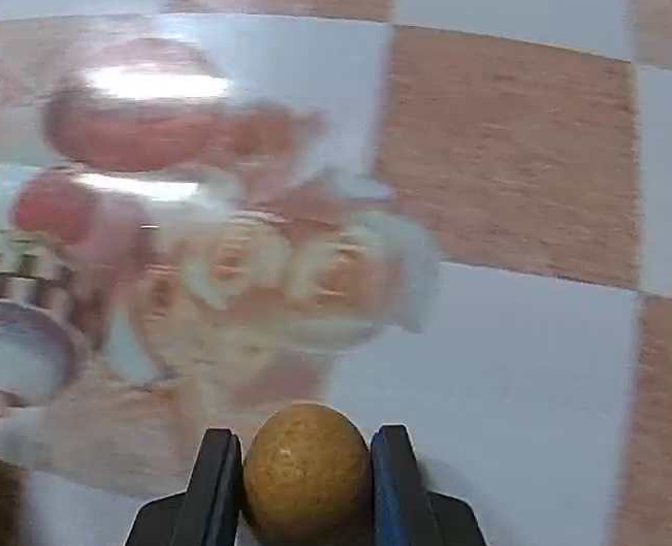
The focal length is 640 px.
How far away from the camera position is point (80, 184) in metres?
0.15

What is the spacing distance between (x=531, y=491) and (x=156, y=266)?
9.8cm

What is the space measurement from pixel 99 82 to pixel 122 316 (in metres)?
0.07

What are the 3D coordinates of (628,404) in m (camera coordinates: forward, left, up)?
(0.126, -0.064, -0.028)

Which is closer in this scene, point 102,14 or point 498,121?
point 498,121

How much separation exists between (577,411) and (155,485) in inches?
3.65

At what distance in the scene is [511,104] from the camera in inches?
5.86

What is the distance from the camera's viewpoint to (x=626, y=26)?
154 millimetres

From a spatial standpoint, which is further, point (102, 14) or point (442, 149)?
point (102, 14)

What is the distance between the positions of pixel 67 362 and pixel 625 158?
0.14m

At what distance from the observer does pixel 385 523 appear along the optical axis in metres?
0.10

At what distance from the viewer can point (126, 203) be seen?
149 mm

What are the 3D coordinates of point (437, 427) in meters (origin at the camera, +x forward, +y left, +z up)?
(0.129, -0.021, -0.032)

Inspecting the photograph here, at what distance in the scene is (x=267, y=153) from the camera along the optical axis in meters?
0.15

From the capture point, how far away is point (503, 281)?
5.37 inches

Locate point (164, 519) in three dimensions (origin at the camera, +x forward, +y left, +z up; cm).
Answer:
(8.9, 2.6, -3.8)

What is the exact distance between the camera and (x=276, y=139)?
0.15 metres

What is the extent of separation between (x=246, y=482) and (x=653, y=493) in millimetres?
87

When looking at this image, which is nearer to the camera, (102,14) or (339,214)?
(339,214)

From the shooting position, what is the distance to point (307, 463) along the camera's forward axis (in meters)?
0.10

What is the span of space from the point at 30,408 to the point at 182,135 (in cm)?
7.7
